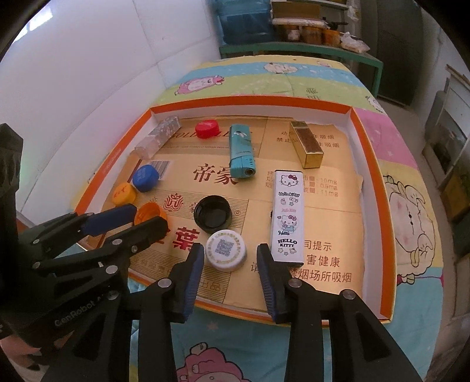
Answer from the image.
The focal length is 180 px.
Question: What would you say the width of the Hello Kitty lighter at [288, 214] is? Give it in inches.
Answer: 1.0

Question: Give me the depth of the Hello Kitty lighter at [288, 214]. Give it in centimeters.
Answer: 13.0

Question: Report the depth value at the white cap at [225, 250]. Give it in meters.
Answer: 0.124

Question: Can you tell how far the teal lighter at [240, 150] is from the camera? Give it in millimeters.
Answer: 168

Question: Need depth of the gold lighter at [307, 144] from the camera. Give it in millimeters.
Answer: 155

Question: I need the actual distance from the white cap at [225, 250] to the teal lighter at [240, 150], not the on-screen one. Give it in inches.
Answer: 3.7

